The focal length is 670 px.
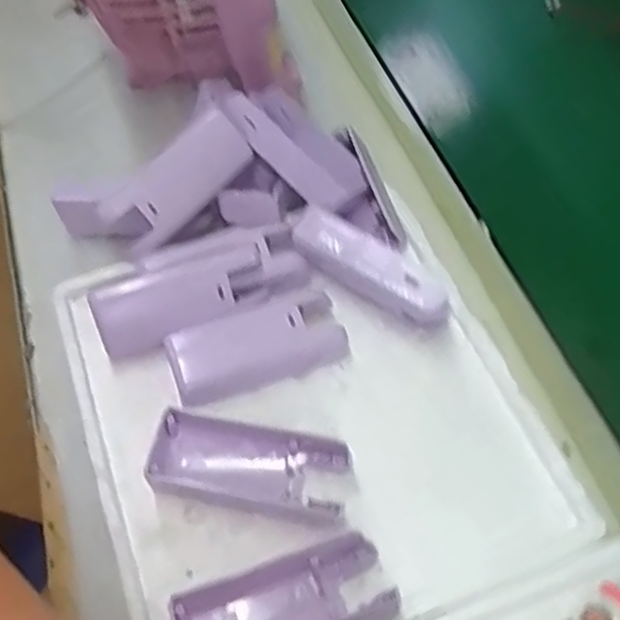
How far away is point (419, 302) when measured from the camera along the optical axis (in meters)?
0.405

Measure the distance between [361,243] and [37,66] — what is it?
35.5cm

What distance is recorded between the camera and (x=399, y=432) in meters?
0.411

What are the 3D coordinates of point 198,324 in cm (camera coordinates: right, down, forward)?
(-7.0, 1.0, 41.3)

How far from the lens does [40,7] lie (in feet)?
2.083

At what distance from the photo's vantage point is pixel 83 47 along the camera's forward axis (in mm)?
583

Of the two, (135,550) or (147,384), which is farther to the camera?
(147,384)

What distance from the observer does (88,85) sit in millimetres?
566

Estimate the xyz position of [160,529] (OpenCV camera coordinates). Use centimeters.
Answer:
(-8.5, 12.4, 36.6)

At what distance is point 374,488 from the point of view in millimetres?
389

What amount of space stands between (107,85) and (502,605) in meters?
0.492

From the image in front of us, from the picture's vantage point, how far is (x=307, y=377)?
16.55 inches

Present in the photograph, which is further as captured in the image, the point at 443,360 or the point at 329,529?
the point at 443,360

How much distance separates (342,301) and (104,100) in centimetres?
28.8

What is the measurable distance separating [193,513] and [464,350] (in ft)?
0.642

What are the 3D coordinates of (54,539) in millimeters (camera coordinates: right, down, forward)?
(-149, 135, 376)

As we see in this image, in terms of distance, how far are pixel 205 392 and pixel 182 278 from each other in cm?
7.2

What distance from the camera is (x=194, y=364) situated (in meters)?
0.414

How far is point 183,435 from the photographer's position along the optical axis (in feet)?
1.281

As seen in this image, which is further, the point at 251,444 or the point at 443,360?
the point at 443,360

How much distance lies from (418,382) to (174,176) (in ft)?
0.674
